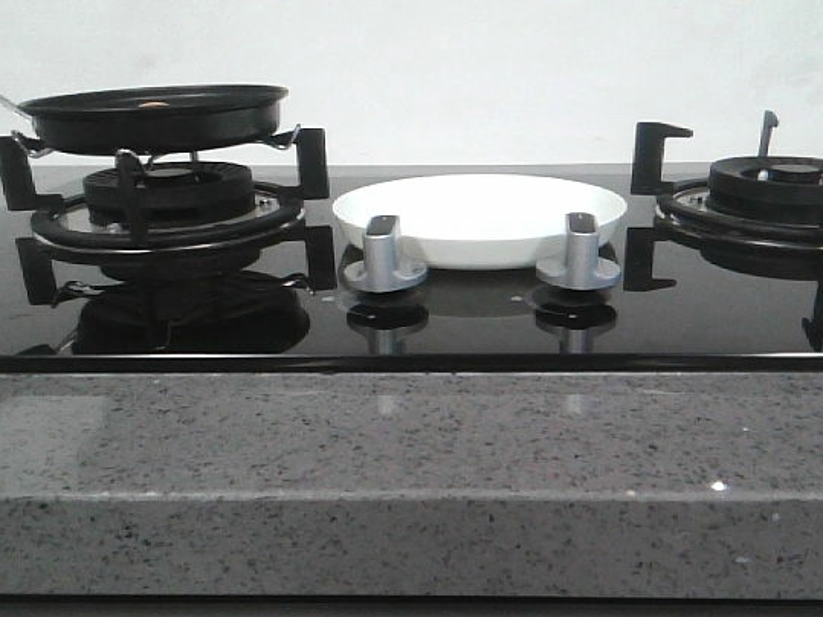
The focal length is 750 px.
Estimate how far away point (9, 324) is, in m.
0.87
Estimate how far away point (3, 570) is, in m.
0.25
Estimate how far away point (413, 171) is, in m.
0.79
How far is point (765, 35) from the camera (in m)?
0.74
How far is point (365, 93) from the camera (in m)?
0.76
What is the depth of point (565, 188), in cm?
53.0
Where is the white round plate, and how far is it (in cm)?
(438, 209), 55.4 cm
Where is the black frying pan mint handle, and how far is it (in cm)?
(127, 119), 42.7 cm
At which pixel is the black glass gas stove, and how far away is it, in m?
(272, 266), 0.836 m
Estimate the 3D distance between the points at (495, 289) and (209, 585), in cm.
22.1
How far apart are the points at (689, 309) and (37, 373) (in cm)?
67.8
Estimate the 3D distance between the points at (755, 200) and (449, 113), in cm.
38.2
